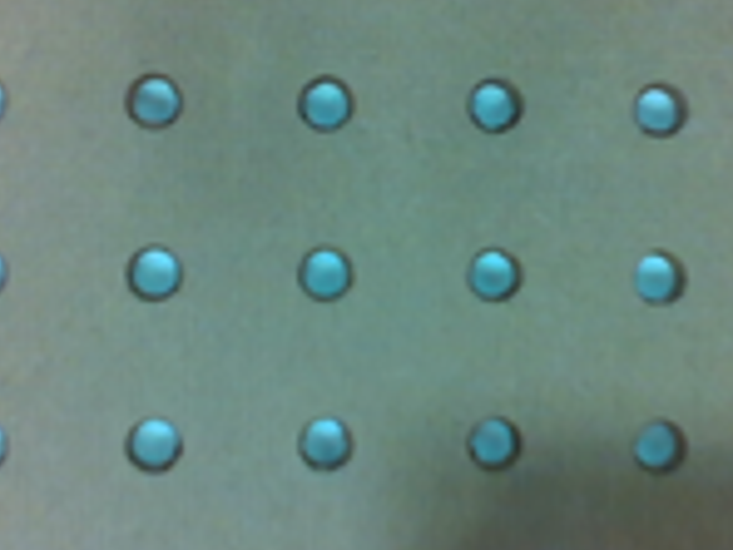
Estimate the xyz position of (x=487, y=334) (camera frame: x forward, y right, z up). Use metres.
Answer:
(0.227, 0.018, -0.009)

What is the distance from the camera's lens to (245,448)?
22.6 centimetres

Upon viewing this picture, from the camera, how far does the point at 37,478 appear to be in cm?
22.4

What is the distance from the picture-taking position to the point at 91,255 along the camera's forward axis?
0.225 metres

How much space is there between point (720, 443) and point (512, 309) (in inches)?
1.48

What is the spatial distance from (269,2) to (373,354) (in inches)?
2.15

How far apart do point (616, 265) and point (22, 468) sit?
0.093m

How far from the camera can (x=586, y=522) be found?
0.228m

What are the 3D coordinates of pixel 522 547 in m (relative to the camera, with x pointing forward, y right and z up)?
(0.227, 0.023, -0.041)

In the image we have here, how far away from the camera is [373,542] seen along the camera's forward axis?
0.742ft

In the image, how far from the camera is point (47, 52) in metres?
0.225

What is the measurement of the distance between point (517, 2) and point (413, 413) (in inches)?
2.51

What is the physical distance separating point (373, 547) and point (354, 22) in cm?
7.8

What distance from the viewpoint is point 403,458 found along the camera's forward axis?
0.743ft

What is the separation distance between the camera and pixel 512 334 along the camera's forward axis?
0.746 ft

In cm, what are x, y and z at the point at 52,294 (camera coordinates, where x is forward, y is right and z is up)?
(22.5, -4.6, -0.3)

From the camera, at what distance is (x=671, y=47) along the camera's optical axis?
229 mm

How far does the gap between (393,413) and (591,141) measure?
0.051 m
